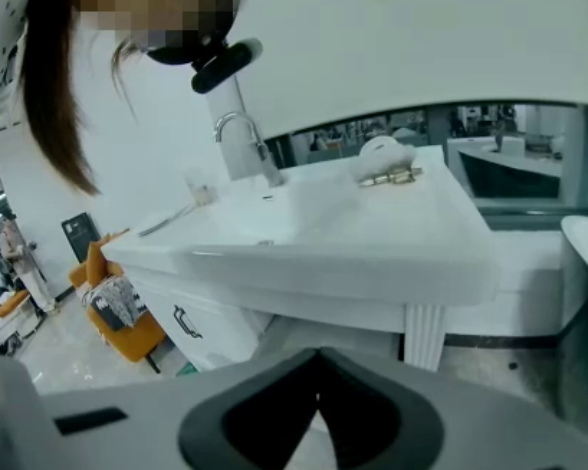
> Guess how far point (213,355) is from the lens. Measure in centimeters.
65.1 centimetres
> Please tell me whether point (421,293) or point (462,342) is farther from the camera.
point (462,342)
> What's the distance between point (462,342) and point (364,75), in centimeters?
116.2 centimetres
> What's the depth of point (279,134) in this frame, in centimeters?
87.0 centimetres
> Report the depth value at point (378,194). Measure in centimeters.
40.4 centimetres
> which one closer to camera, point (306,95) or point (364,75)?
point (364,75)
